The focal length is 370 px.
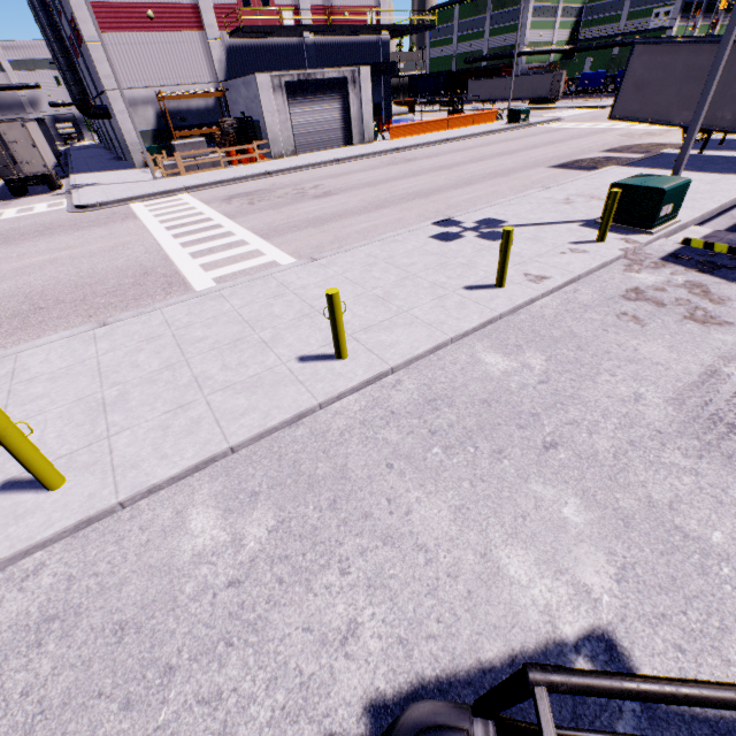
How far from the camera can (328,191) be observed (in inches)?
701

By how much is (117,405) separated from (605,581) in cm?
646

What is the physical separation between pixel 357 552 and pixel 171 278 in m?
9.54

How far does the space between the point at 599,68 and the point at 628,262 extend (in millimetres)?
80039

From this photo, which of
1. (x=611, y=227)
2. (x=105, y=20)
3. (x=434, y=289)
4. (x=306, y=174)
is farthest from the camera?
(x=105, y=20)

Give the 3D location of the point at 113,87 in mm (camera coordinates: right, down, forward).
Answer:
(-17878, -19654, 25828)

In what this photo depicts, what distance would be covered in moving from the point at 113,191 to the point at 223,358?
21.5 meters

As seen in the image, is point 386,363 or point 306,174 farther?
point 306,174

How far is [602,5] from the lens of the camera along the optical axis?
65312 mm

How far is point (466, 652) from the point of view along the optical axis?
294cm

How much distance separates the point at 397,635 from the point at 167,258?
12.3 m

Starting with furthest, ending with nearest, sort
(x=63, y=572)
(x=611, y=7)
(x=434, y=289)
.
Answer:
(x=611, y=7)
(x=434, y=289)
(x=63, y=572)

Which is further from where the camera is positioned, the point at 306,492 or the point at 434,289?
the point at 434,289

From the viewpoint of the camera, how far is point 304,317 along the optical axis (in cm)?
729

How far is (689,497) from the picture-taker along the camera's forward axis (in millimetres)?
3838

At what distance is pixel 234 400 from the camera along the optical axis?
5.43 m

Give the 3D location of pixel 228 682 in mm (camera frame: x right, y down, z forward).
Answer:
(-1106, 2489, 2912)

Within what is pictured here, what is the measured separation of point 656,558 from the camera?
134 inches

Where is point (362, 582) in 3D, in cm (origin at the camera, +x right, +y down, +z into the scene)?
(-5, 200, 343)

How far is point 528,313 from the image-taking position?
23.1 ft

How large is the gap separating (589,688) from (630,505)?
3524 mm

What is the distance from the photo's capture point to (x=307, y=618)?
3227 millimetres

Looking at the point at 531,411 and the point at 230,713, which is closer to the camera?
the point at 230,713
